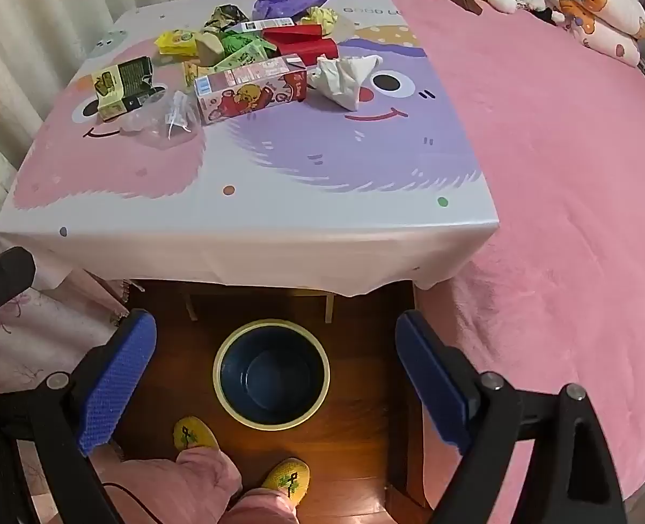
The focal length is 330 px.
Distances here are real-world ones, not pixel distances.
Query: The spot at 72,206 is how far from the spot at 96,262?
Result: 7.8 centimeters
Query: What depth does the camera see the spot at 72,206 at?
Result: 30.5 centimeters
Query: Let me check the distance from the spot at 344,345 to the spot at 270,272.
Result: 56.5 centimeters
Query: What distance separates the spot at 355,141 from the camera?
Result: 35.1 centimeters
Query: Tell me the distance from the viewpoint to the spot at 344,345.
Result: 86.8 centimeters
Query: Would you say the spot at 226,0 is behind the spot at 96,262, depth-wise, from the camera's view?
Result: Yes
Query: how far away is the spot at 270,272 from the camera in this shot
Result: 35.9 centimeters
